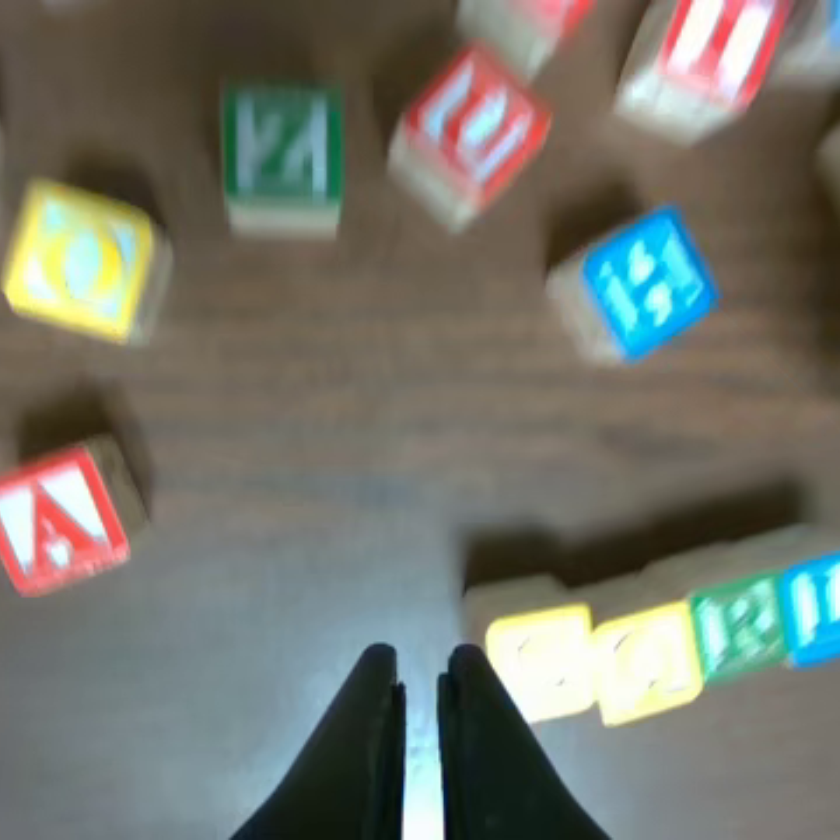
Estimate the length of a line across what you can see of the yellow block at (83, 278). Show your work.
True size ≈ 3.4 cm
Endpoints: (68, 331), (108, 196)
Apparent size = √((108 - 68)² + (331 - 196)²) = 141 px
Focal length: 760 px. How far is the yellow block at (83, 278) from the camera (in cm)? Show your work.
Depth = focal length × true size / apparent size = 760 × 3.4 / 141 = 18.3 cm
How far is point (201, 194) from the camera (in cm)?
21.5
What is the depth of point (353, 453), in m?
0.228
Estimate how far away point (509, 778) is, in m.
0.064
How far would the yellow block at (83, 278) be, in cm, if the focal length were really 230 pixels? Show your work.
Depth = focal length × true size / apparent size = 230 × 3.4 / 141 = 5.5 cm
